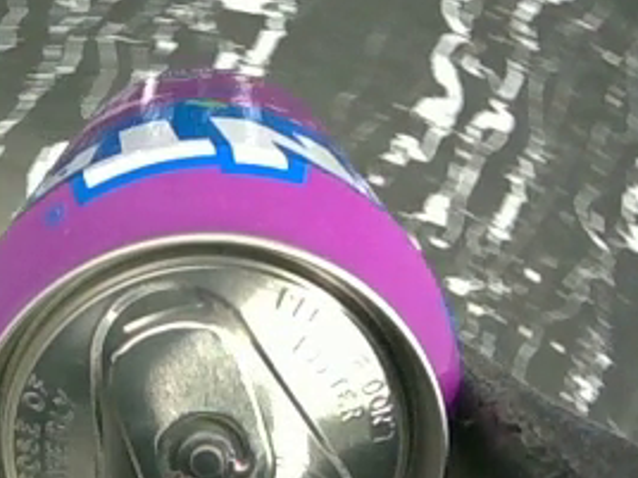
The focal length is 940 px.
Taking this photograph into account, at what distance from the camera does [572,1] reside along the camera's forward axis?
0.641 m

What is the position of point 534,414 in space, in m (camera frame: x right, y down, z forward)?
(0.023, 0.019, 0.103)

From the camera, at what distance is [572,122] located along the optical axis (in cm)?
63.2

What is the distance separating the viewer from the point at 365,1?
56.9 centimetres

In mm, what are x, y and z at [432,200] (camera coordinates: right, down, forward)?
(67, -23, 579)

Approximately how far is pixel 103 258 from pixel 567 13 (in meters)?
0.593

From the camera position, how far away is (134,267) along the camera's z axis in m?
0.099

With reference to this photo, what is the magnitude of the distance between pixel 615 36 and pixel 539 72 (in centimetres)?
7.3

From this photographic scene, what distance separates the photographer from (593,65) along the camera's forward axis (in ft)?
2.114

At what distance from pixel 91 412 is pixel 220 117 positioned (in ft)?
0.148

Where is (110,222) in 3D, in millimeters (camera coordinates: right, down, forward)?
(-23, -2, 102)

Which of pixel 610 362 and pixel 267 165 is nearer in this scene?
pixel 267 165

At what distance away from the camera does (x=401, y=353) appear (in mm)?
107

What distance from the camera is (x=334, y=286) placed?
0.103 meters

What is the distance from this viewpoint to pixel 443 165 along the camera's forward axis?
584mm

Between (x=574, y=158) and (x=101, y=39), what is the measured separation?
1.049 feet

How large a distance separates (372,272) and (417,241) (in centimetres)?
46.9

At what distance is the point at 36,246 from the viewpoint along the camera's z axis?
0.106 meters

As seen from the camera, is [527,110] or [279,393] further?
[527,110]

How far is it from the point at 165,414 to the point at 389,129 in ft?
1.570

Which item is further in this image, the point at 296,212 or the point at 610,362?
the point at 610,362
